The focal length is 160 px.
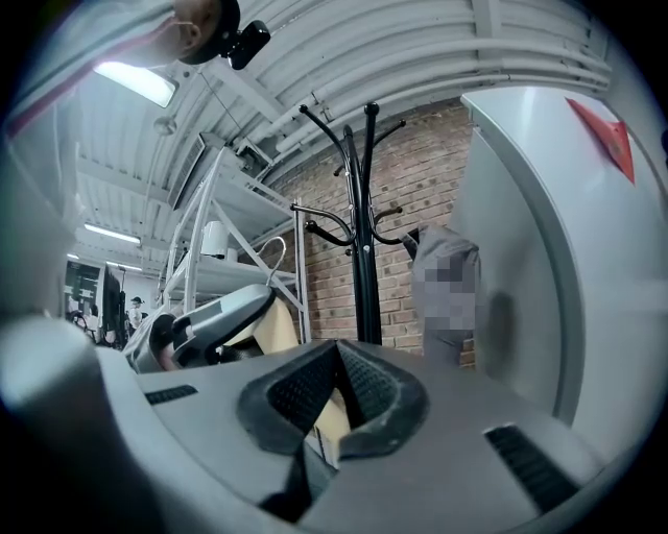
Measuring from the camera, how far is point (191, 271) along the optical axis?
418 millimetres

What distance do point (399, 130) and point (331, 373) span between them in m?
1.343

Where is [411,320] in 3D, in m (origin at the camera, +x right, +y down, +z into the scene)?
(0.357, 0.262, 0.677)

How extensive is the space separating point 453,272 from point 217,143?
75.15 inches

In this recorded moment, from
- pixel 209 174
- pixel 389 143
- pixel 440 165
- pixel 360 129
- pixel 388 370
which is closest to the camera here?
pixel 388 370

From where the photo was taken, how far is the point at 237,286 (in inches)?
39.99

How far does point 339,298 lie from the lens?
2.890 ft

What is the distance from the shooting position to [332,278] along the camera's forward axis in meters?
0.927

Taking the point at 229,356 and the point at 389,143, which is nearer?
the point at 229,356

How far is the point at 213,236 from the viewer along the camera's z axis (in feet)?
2.268

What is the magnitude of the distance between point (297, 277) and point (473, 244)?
85.4cm

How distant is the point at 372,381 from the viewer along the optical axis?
71 millimetres

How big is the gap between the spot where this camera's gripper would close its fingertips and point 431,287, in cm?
17.4

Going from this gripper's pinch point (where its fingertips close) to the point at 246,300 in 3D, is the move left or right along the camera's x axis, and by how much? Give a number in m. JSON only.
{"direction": "left", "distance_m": 0.069}

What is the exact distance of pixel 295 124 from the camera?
1089mm

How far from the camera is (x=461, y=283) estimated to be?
0.196m

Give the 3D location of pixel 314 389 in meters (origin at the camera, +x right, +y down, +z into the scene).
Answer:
(-0.012, 0.073, 0.078)

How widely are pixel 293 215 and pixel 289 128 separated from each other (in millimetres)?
847

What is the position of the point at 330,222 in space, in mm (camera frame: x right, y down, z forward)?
(-36, -279, 1008)

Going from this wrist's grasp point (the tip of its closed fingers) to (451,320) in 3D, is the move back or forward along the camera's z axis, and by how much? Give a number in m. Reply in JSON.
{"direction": "forward", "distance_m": 0.082}

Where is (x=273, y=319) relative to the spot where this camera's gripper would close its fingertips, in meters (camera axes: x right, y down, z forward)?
(-0.050, -0.002, 0.030)

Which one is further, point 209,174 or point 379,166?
point 379,166

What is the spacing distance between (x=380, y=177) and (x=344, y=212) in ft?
1.013

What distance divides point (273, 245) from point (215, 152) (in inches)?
42.71

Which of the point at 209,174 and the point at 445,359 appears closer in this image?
the point at 445,359

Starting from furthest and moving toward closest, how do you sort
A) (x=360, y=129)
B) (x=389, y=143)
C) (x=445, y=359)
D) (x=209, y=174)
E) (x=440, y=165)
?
(x=360, y=129) → (x=389, y=143) → (x=440, y=165) → (x=209, y=174) → (x=445, y=359)

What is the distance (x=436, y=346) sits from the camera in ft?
0.639
